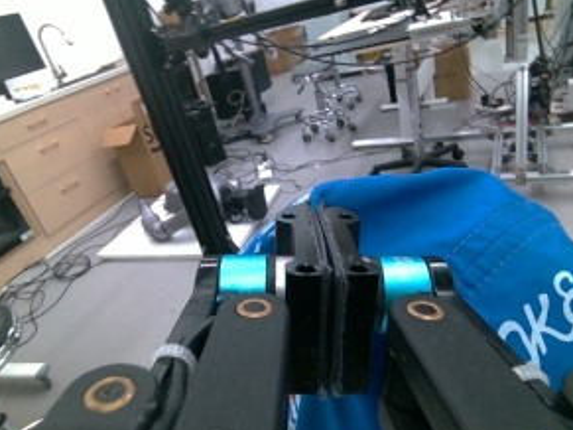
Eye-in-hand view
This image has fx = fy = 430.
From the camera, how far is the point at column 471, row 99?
About 3.11 m.
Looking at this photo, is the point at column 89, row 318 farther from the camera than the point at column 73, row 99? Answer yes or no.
No.
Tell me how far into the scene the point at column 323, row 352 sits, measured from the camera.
About 0.09 m.
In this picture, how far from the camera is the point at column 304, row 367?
About 0.09 m.
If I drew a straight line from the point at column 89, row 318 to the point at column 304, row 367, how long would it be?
About 2.05 m.
